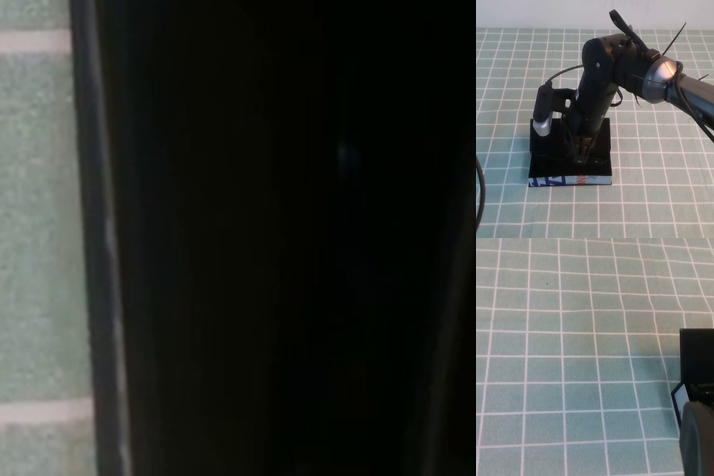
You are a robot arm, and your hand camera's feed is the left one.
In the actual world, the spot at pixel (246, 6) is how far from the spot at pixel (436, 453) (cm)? 5.2 centimeters
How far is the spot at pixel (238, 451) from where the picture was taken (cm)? 16.1 centimeters
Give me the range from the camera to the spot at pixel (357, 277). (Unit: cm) 15.8 centimeters
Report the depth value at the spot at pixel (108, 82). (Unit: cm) 16.2 centimeters
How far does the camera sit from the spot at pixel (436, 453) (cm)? 15.9 centimeters
